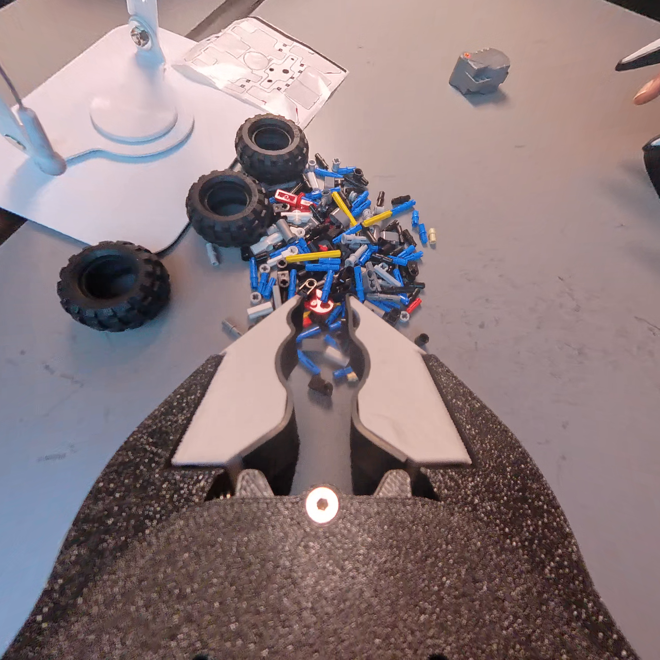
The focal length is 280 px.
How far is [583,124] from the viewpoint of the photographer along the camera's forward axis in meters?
0.30

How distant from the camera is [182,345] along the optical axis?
17.6 centimetres

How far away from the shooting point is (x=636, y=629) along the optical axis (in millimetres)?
153

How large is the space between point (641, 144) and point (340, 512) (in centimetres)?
47.6

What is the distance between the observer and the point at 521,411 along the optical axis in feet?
0.61

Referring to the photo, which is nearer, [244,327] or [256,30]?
[244,327]

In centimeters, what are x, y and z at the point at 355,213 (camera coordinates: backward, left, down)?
(-22.0, -2.0, -9.2)

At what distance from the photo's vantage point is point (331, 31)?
0.30m

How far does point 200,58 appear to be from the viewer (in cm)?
25.2

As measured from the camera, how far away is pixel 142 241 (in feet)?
0.63

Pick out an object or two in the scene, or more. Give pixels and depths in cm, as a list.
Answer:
- bench (518, 285): 22.1 cm

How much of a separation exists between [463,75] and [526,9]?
0.22 metres

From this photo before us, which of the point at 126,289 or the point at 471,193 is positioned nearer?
the point at 126,289

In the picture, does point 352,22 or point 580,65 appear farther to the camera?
point 580,65

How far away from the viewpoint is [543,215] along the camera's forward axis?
0.25 metres

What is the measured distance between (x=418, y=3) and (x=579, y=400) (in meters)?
0.48

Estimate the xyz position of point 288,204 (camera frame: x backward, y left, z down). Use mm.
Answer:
(-212, 32, -96)

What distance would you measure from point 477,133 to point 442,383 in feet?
1.00
